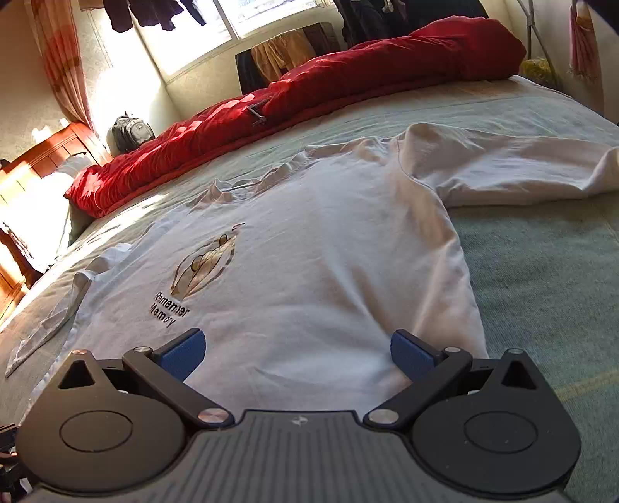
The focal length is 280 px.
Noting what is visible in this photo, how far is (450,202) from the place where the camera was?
0.199m

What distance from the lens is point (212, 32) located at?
1.782m

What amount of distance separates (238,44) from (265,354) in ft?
8.436

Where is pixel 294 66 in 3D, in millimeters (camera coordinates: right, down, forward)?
(-25, -1180, 1416)

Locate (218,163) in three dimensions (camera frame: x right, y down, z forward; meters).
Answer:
(-0.202, -0.256, 0.672)

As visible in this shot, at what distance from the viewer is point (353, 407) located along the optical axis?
0.403 ft

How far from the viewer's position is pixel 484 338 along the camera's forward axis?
11.5 cm

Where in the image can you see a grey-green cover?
[542,271]

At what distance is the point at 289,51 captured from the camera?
136.4cm

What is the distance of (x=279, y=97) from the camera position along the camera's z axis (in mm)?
652

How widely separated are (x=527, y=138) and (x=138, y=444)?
38.6 centimetres

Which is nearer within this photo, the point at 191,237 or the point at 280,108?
the point at 191,237

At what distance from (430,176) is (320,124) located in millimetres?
408

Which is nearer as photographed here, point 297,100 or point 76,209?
point 297,100

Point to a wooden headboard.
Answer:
(39,155)

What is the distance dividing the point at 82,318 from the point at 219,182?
31.0 centimetres

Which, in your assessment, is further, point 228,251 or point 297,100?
point 297,100

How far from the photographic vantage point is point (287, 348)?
0.532 ft

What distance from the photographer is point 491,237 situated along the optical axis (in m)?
0.164

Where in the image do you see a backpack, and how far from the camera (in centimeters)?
[130, 130], 154.6 centimeters
